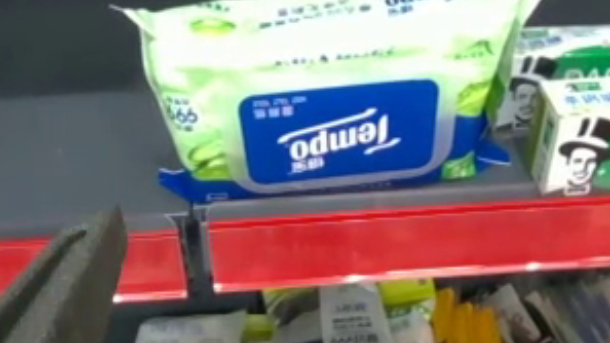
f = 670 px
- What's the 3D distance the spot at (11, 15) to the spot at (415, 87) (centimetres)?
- 38.5 cm
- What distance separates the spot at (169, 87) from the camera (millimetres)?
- 325 mm
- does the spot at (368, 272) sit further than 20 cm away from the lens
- yes
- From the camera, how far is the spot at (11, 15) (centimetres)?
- 57.0 cm
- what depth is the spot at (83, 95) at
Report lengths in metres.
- 0.478 m
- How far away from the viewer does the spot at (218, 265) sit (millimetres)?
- 374 mm
